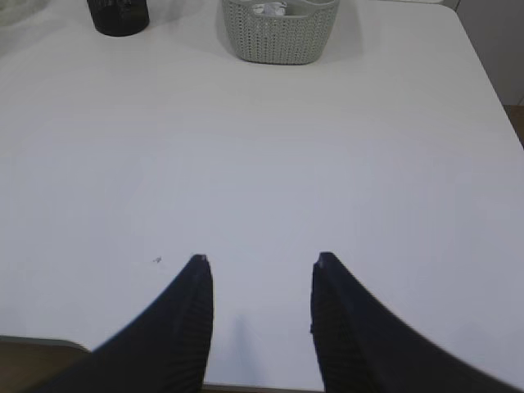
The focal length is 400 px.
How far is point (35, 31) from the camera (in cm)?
57.4
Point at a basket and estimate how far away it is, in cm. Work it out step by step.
Pixel: (291, 38)
Endpoints: (228, 32), (330, 32)
Apparent size = 330 − 228 = 102 px
Real size ≈ 13.2 cm
Depth = focal length × real size ÷ apparent size = 400 × 13.2 ÷ 102 = 51.8 cm
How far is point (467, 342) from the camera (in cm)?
32.6
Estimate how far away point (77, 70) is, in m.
0.522
